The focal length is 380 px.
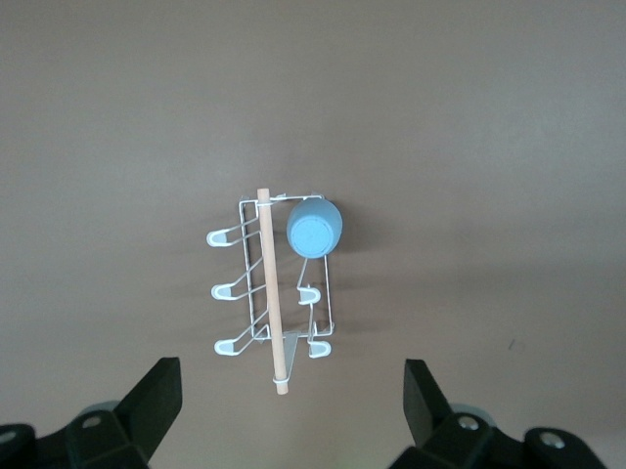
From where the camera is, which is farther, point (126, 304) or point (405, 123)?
point (126, 304)

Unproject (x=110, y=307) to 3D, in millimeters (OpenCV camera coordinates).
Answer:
(-350, 117, 640)

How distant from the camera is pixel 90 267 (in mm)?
632

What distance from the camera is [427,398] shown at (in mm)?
121

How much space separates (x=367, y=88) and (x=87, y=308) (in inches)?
23.16

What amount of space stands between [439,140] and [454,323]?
29.9 cm

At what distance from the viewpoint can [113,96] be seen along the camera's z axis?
0.597 metres

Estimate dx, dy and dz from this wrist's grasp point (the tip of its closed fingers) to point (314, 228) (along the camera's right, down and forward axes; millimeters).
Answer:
(8, -75, 286)

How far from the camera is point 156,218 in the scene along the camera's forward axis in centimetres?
61.9

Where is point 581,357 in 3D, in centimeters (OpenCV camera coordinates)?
(44.2, 19.7, 62.5)

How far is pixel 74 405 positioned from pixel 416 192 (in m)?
0.693

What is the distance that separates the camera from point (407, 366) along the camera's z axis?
149 millimetres

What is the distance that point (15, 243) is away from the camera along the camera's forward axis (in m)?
0.631

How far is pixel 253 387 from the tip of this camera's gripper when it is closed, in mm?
533

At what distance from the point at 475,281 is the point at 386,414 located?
0.273 meters

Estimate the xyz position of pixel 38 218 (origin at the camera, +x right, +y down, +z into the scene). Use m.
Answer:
(-0.461, -0.034, 0.624)

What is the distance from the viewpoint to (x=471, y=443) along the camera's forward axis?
0.317 feet

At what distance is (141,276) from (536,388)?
0.691 m

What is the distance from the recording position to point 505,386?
0.636 m

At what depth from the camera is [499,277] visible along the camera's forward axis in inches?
24.15

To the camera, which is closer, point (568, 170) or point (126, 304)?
point (568, 170)

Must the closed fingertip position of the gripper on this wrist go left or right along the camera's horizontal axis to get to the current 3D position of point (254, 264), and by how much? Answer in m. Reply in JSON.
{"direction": "left", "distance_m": 0.080}

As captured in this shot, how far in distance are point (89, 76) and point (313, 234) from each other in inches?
18.04

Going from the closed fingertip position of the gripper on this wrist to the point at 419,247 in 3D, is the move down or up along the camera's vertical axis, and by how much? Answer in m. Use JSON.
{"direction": "up", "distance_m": 0.048}
